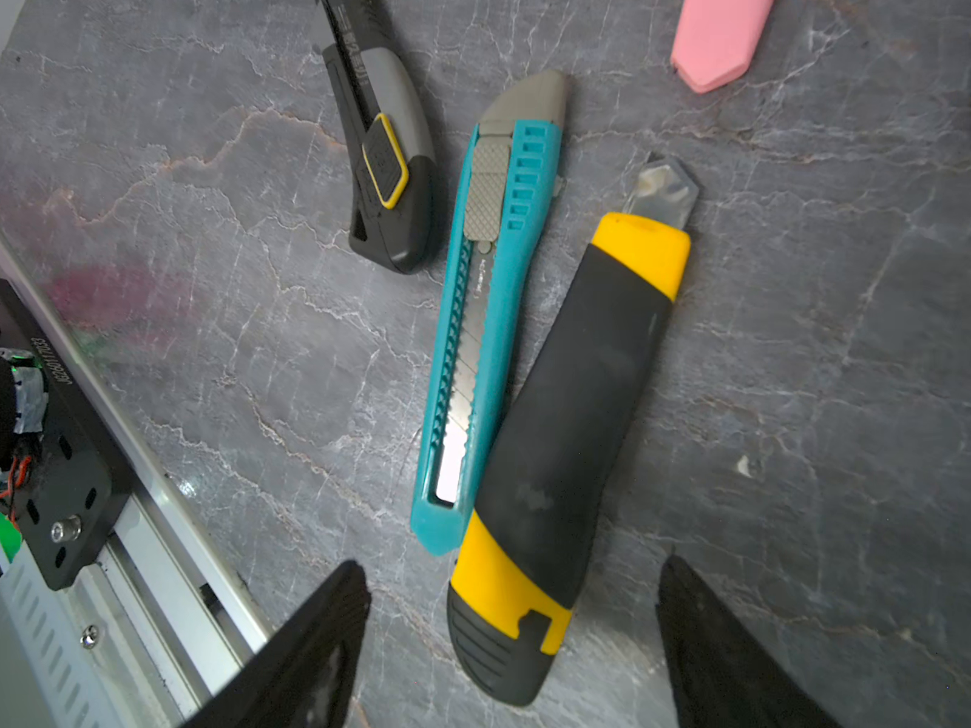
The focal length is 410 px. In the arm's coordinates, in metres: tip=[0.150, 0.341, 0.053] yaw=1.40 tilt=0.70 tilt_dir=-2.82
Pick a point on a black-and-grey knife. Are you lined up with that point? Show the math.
Black-and-grey knife: pixel (385, 159)
Spot straight below the gripper: (539, 553)
Error right in the picture ≈ -0.052 m
Error up in the picture ≈ 0.121 m
Picture right, in the arm's axes = (cos(yaw), sin(yaw)) = (cos(1.40), sin(1.40)) = (0.170, 0.985)
Picture up, in the arm's axes = (-sin(yaw), cos(yaw)) = (-0.985, 0.170)
Move = error right × picture right + error up × picture up = -0.052 × (0.170, 0.985) + 0.121 × (-0.985, 0.170) = (-0.128, -0.031) m
New position = tip + move = (0.150, 0.341) + (-0.128, -0.031) = (0.022, 0.310) m
Length of the move = √((-0.128)² + (-0.031)²) = 0.132 m
Lined up (within 0.02 m)? 0.132 ≥ 0.02, so no
